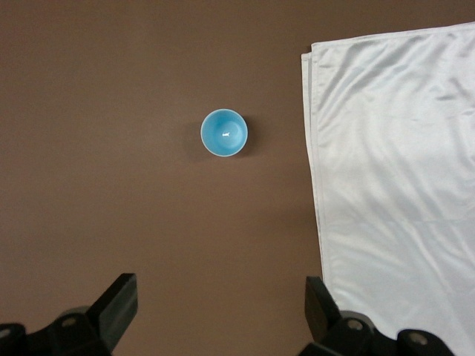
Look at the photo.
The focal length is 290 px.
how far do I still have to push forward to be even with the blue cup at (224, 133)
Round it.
approx. 40 cm

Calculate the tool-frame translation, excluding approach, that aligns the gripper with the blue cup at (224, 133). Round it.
2 cm to the left and 12 cm up

